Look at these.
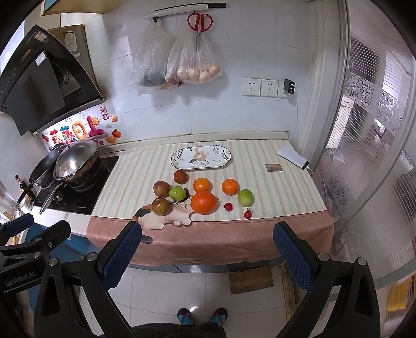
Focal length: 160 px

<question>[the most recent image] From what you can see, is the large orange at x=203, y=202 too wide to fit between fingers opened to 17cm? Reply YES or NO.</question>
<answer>NO</answer>
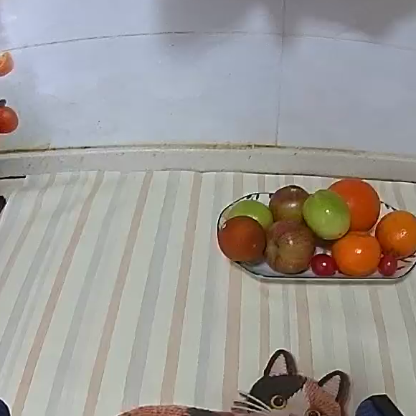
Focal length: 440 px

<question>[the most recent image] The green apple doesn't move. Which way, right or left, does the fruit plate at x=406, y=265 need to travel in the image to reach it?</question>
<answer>left</answer>
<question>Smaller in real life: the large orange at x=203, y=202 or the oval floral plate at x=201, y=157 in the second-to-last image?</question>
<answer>large orange</answer>
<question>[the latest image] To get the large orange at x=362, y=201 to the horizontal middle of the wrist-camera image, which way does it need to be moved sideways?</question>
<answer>left</answer>
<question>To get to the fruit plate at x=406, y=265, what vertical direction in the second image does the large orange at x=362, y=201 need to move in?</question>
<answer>down</answer>
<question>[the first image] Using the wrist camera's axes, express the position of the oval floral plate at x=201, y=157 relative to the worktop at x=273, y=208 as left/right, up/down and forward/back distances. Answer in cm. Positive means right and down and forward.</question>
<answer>(-26.4, -20.4, 21.4)</answer>
